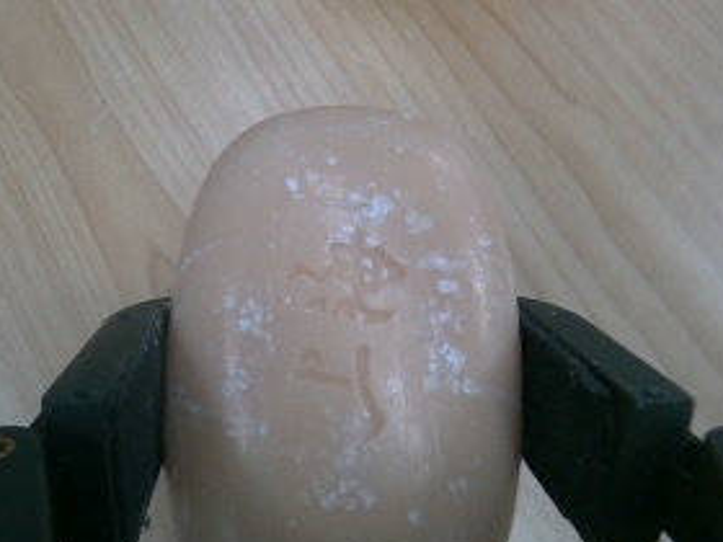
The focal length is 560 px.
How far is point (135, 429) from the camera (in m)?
0.070
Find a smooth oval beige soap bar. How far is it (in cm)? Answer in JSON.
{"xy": [342, 380], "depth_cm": 7.1}
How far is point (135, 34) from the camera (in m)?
0.168
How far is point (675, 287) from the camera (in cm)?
14.9
